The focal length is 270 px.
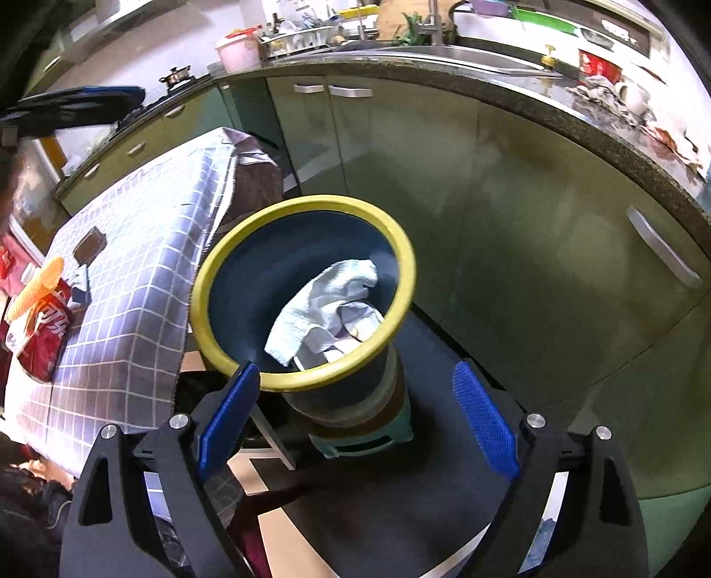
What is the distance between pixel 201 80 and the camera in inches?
46.55

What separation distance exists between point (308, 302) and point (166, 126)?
5.496 ft

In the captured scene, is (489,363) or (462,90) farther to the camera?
(489,363)

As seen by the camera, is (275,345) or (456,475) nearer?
(275,345)

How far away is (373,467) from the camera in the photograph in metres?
0.683

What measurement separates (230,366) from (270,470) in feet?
2.356

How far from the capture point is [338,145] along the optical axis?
2.160 feet

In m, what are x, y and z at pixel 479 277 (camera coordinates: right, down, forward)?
(0.256, -0.032, 0.522)

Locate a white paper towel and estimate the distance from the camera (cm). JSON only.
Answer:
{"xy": [320, 307], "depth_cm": 34.8}

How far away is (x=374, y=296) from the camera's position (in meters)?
0.379

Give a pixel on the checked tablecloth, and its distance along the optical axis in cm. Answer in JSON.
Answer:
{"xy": [133, 276], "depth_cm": 23.1}

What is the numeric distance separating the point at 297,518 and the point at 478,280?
0.824 metres

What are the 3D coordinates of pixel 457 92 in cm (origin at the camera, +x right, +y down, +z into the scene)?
(14.9, -28.7, 29.5)

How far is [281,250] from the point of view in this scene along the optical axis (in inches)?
13.90

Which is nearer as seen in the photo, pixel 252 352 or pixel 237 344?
pixel 237 344

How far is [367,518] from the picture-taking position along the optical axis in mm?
592

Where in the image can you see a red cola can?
(42, 338)

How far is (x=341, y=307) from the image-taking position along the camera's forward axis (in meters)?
0.363

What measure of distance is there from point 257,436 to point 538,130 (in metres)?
0.969

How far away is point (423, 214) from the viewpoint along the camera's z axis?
56.0cm
